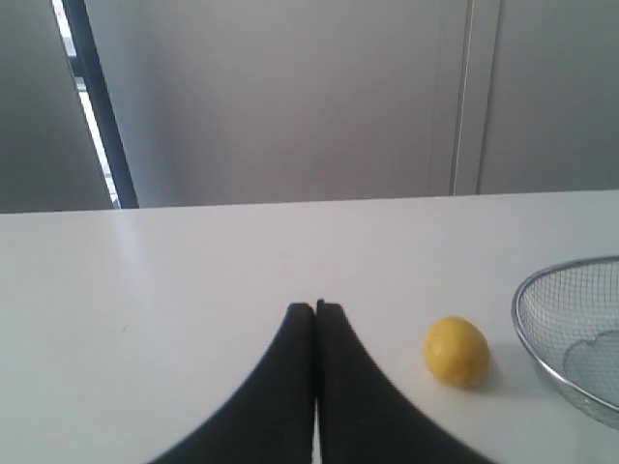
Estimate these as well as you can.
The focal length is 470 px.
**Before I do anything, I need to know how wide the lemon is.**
approximately 0.055 m

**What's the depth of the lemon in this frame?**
approximately 0.402 m

